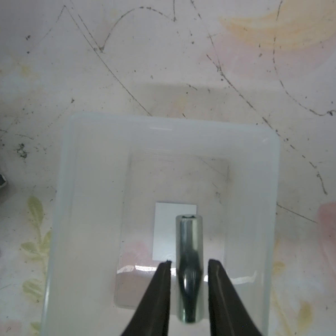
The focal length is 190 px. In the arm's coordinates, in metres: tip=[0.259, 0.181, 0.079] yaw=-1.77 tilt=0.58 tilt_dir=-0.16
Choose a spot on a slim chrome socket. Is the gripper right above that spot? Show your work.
Slim chrome socket: at (189, 247)
Going straight down, the gripper lands at: (188, 271)
Error right in the image ≈ 0.000 m
Error up in the image ≈ 0.013 m
Image right, in the arm's axes = (cos(yaw), sin(yaw)) = (cos(-1.77), sin(-1.77)) = (-0.198, -0.980)
Image up, in the arm's axes = (-sin(yaw), cos(yaw)) = (0.980, -0.198)
Move = error right * image right + error up * image up = 0.000 * (-0.198, -0.980) + 0.013 * (0.980, -0.198) = (0.013, -0.003) m
Goal = tip + move = (0.259, 0.181) + (0.013, -0.003) = (0.272, 0.178) m
Length of the move = sqrt(0.013^2 + (-0.003)^2) = 0.013 m
Lined up (within 0.02 m)? 0.013 < 0.02, so yes
